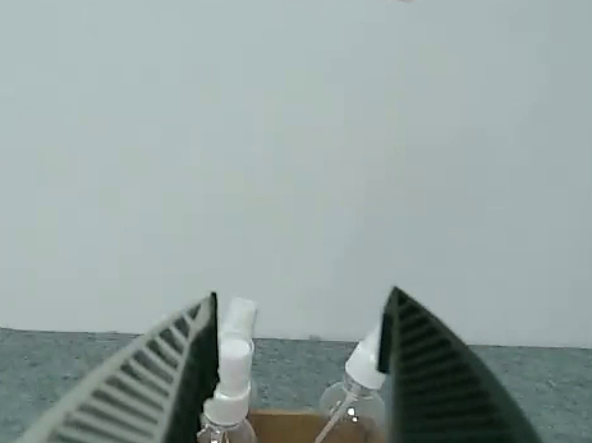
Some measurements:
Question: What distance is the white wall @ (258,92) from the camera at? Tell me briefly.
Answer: Approximately 21.1 inches.

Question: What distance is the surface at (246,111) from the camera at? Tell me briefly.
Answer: Approximately 21.4 inches.

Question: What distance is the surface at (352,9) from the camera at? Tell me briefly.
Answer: Approximately 20.3 inches.

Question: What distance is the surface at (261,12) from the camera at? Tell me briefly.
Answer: Approximately 19.8 inches.

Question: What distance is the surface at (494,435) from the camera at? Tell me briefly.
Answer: Approximately 3.3 inches.

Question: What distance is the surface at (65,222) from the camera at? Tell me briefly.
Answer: Approximately 22.3 inches.

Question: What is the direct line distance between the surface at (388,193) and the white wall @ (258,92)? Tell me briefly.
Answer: Best guess: 7.1 inches.

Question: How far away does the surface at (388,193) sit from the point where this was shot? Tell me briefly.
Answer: About 24.4 inches from the camera.

